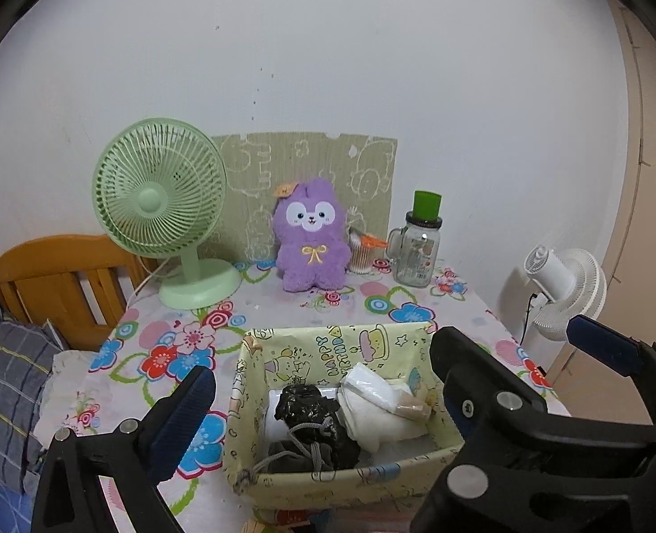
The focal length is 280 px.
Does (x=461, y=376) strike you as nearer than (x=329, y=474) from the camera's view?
Yes

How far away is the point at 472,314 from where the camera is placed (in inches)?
17.95

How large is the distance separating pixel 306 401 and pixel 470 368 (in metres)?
0.213

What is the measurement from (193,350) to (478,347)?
382 mm

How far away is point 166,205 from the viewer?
32.1 cm

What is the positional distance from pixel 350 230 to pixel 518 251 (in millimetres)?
544

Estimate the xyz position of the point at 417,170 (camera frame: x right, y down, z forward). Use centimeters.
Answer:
(20.1, -21.9, 57.3)

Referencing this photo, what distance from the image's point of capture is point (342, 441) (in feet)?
0.691

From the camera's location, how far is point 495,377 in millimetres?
63

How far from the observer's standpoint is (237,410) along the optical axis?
176 mm

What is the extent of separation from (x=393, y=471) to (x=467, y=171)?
25.56 inches

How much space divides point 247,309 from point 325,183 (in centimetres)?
28.9

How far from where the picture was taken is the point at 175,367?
1.051 feet

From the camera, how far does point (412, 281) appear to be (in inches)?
20.76

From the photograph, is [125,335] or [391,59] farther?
[391,59]

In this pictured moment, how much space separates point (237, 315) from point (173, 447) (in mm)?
381

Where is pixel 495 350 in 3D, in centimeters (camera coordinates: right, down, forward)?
(26.9, 12.9, 36.7)

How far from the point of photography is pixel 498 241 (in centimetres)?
67.9

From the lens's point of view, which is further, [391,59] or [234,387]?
[391,59]

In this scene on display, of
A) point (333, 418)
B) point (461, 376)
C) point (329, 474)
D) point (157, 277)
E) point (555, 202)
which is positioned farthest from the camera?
point (555, 202)

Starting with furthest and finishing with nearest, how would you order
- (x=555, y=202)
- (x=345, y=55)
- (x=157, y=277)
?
1. (x=555, y=202)
2. (x=157, y=277)
3. (x=345, y=55)

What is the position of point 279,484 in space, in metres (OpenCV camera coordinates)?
(-0.030, 0.130, 0.126)

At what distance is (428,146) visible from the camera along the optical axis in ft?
1.802
